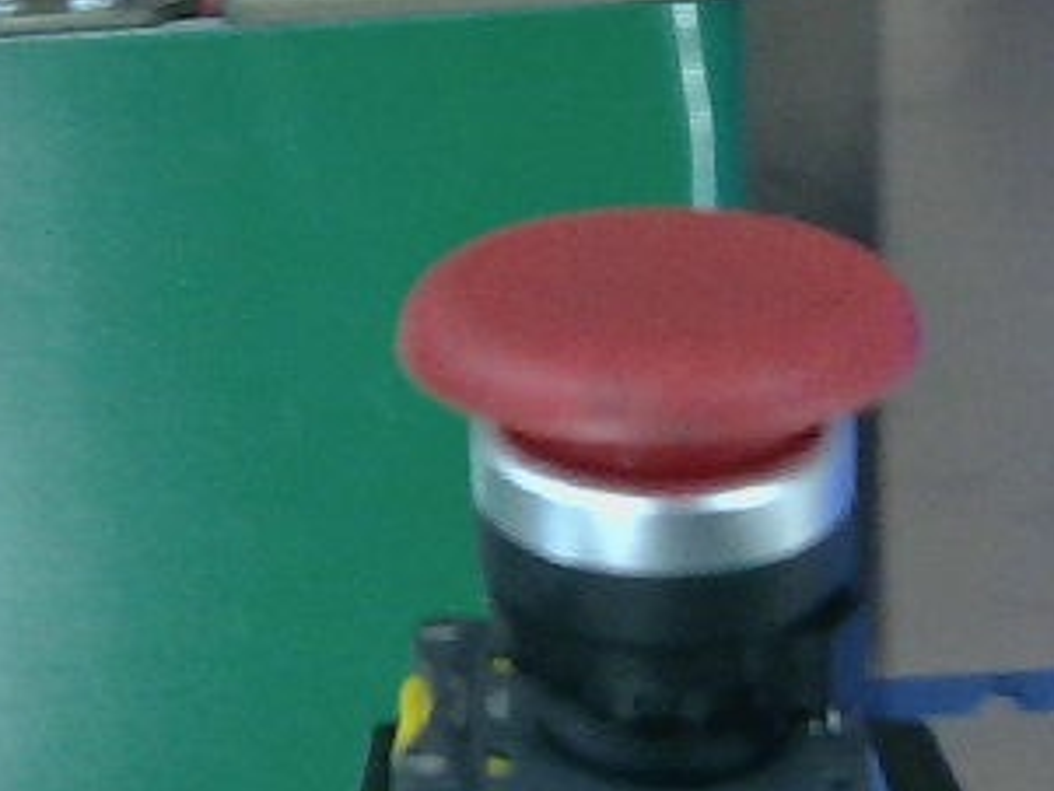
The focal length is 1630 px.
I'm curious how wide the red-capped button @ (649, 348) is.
4.3 cm
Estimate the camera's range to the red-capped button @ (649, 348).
12.8 cm
